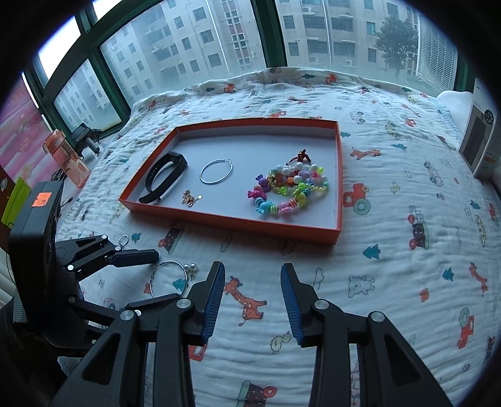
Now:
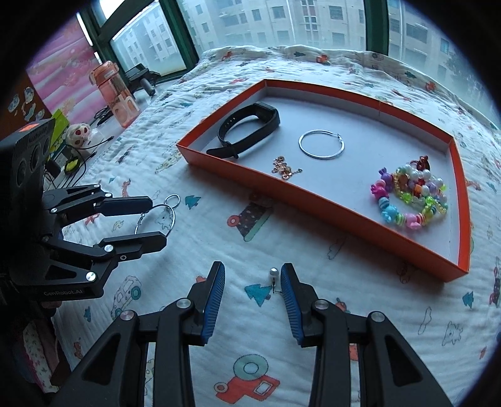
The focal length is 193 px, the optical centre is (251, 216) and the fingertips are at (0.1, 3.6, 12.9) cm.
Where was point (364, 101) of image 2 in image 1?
[253, 122]
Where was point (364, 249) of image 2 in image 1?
[247, 239]
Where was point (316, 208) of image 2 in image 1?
[210, 221]
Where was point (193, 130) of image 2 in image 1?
[128, 185]
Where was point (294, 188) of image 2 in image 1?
[193, 213]
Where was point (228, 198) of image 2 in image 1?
[157, 229]
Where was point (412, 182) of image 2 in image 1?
[284, 177]
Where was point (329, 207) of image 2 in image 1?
[217, 218]
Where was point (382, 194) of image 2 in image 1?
[257, 195]
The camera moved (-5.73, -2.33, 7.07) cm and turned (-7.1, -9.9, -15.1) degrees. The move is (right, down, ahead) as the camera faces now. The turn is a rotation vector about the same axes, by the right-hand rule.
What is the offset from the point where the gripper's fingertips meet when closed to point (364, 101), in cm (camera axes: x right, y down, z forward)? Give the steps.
Same point in image 1: (253, 122)
Lens distortion: too large to triangulate
Depth by eye: about 18.9 cm
Right of the camera: about 15.1 cm
Down from the camera: about -15.3 cm
Offset = (right, down, depth) - fingertips = (15.1, -15.3, 18.9) - (0.1, 3.6, 12.9) = (15.0, -18.9, 6.0) cm
Between the fingers? no
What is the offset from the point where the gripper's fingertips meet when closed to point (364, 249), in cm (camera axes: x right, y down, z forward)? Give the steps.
Same point in image 1: (247, 239)
Lens distortion: too large to triangulate
Depth by eye: about 12.4 cm
Right of the camera: about 8.4 cm
Down from the camera: about 2.5 cm
Offset = (right, down, depth) - fingertips = (8.4, 2.5, 12.4) - (0.1, 3.6, 12.9) = (8.3, -1.1, -0.5) cm
Between the fingers? no
